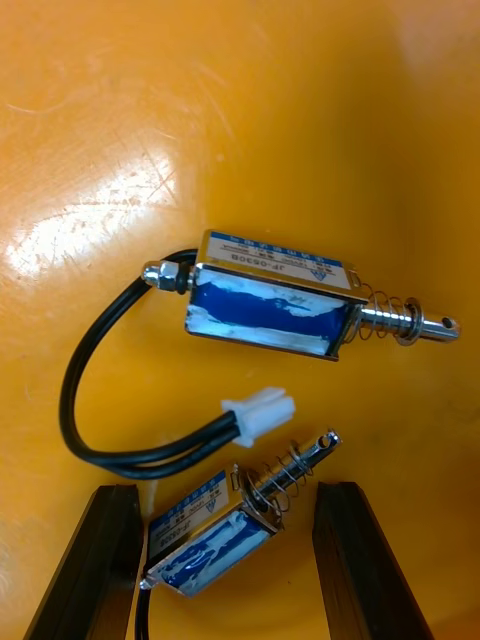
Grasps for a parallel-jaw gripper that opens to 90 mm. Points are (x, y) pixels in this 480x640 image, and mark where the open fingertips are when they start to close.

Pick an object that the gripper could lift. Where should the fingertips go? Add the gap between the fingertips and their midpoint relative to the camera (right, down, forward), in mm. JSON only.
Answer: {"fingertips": [[120, 182], [424, 401]], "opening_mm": 81, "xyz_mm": [12, -2, 82]}

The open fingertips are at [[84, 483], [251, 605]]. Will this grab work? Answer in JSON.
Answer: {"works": true}

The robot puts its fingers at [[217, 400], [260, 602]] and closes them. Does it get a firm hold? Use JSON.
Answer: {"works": false, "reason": "blocked"}

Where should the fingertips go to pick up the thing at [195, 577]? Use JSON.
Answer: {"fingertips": [[104, 596], [380, 399]]}

